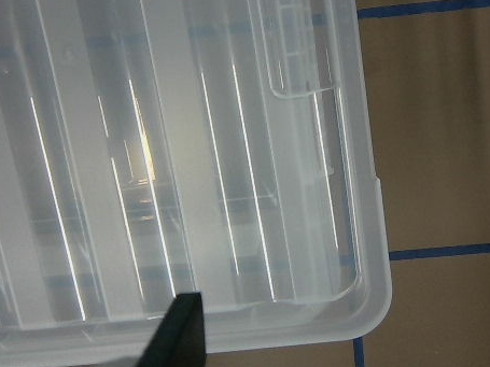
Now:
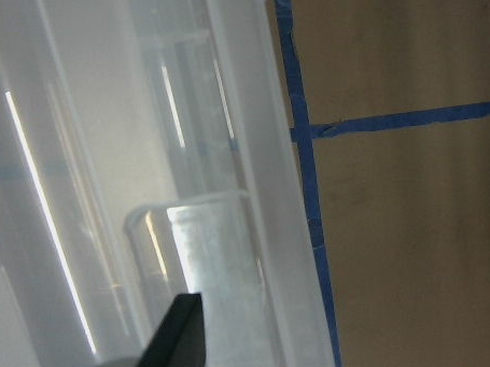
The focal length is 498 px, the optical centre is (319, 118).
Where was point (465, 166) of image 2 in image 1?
[449, 46]
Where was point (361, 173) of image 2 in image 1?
[373, 50]
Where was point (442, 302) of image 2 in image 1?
[431, 156]
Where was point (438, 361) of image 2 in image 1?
[428, 206]
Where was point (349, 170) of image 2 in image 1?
[364, 47]
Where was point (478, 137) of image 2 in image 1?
[458, 24]
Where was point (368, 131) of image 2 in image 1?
[379, 17]
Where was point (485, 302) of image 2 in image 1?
[464, 158]
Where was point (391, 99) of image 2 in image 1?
out of view
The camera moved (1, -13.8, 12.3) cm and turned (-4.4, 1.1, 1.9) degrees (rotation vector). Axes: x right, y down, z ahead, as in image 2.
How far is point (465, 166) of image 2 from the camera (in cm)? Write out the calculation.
In image 1: (449, 46)
Lens distortion: small
Without the rotation = (449, 46) rotated by (4.4, -1.1, -1.9) degrees = (438, 3)
Disparity in y = 3 − 166 = -163 px
Pixels from centre = 3 − 118 = -115 px
Depth = (focal length × move down − pixels from centre × move ahead) ÷ disparity = (498 × (-13.8) − (-115) × 12.3) ÷ (-163) = (-6872.4 − (-1414.5)) ÷ (-163) = -5457.9 ÷ (-163) = 33.5 cm
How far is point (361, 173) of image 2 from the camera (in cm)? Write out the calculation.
In image 1: (373, 50)
Lens distortion: small
Without the rotation = (373, 50) rotated by (4.4, -1.1, -1.9) degrees = (361, 9)
Disparity in y = 9 − 173 = -164 px
Pixels from centre = 9 − 118 = -109 px
Depth = (focal length × move down − pixels from centre × move ahead) ÷ disparity = (498 × (-13.8) − (-109) × 12.3) ÷ (-164) = (-6872.4 − (-1340.7)) ÷ (-164) = -5531.7 ÷ (-164) = 33.7 cm
